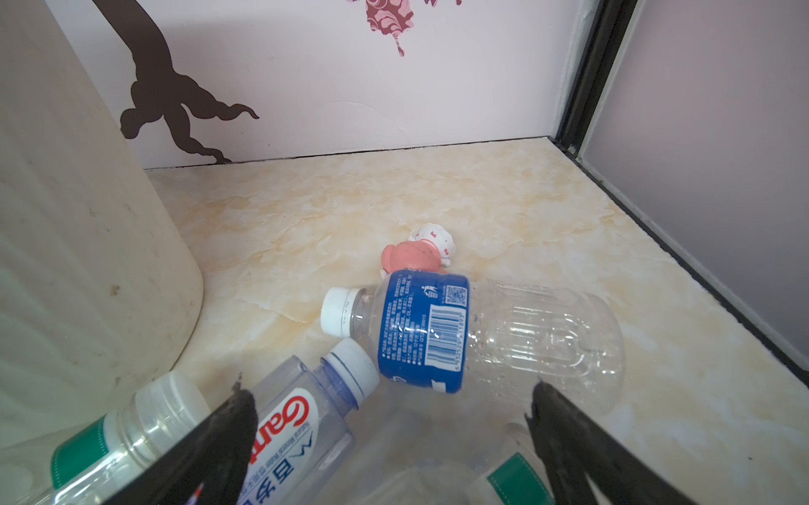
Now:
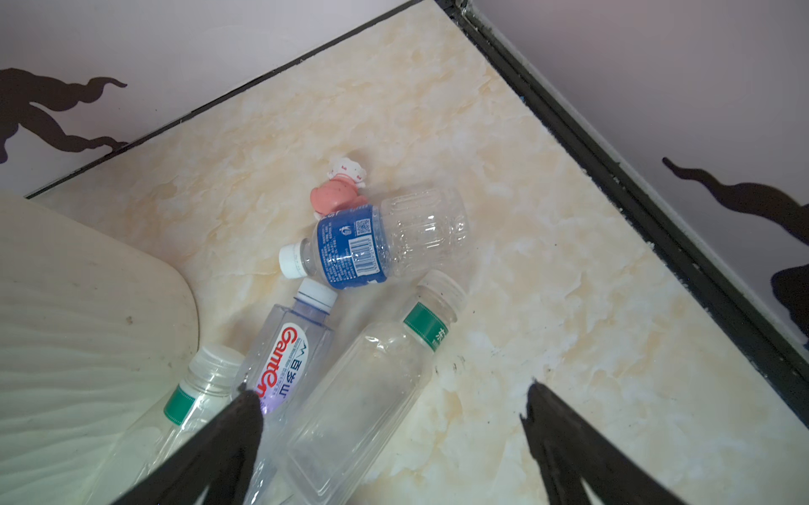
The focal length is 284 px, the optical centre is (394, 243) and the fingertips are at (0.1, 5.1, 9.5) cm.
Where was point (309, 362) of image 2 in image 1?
[302, 478]
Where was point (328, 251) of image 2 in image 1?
[398, 309]
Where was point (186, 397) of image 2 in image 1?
[98, 444]
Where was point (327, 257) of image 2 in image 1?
[392, 317]
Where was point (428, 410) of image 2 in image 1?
out of view
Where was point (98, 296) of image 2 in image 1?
[106, 240]
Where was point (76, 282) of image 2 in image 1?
[95, 211]
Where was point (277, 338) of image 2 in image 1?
[276, 407]
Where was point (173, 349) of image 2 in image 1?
[136, 360]
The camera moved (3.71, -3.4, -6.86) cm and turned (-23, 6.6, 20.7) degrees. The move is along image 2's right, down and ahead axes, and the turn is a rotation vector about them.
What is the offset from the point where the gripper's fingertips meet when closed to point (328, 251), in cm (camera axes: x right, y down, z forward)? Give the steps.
In image 1: (398, 309)
Lens distortion: small
With the camera's turn undone = (398, 309) rotated by (23, -6.6, -20.7) degrees = (368, 196)
Parallax in y = 196 - 251 = -55 px
Pixels from centre = 196 - 243 = -47 px
Depth = (focal length × move down - pixels from centre × move ahead) / parallax = (284 × (-3.4) - (-47) × (-6.86)) / (-55) = (-965.6 - 322.42) / (-55) = -1288.02 / (-55) = 23.4 cm
Right of the camera = (x - centre x) × depth / focal length = (328 - 394) × 23.4 / 284 = -5.4 cm
Down from the camera = (y - centre y) × depth / focal length = (251 - 243) × 23.4 / 284 = 0.7 cm
Offset = (right, down, depth) - fingertips = (-5.4, 0.7, 23.4) - (0.1, 5.1, 9.5) = (-5.5, -4.4, 13.9) cm
Would closing now pinch that exact spot? no
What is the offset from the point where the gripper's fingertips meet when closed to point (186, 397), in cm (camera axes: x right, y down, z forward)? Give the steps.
In image 1: (98, 444)
Lens distortion: small, but non-square pixels can throw off triangulation
Depth ≈ 21.9 cm
Right of the camera ≈ -16.2 cm
Down from the camera ≈ 11.2 cm
Offset = (right, down, depth) - fingertips = (-16.2, 11.2, 21.9) - (0.1, 5.1, 9.5) = (-16.3, 6.1, 12.4) cm
Would closing now pinch that exact spot? no
